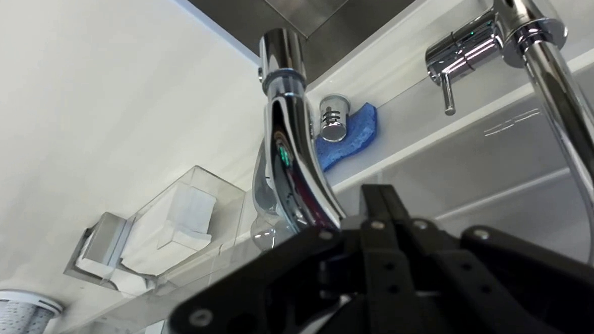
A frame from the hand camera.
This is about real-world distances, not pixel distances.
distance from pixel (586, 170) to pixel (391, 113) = 289 mm
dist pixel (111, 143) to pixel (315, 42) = 399 mm
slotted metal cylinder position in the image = (334, 118)
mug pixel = Not in this picture
